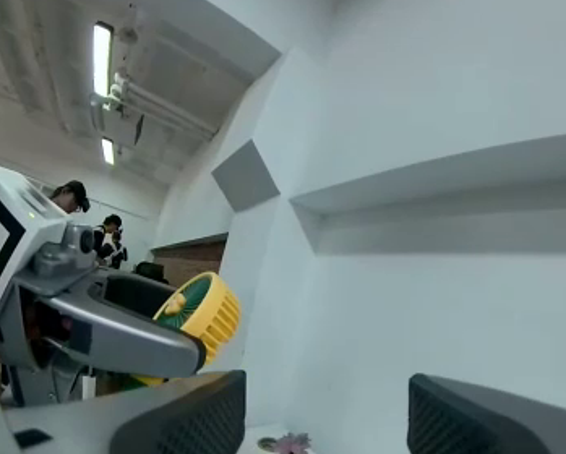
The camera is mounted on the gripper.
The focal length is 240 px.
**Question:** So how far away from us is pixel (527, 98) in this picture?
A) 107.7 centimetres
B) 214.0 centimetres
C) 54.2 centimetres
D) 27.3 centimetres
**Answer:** D

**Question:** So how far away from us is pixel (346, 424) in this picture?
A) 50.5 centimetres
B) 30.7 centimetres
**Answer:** A

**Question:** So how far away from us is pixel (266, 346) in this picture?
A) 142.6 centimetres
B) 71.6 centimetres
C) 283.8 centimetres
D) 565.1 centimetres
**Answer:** B

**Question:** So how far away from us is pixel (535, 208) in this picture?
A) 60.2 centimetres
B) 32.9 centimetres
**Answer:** B

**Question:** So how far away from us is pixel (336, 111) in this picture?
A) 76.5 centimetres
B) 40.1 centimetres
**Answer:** A

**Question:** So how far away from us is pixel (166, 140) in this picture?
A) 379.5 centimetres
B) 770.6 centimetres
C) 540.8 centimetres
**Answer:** A

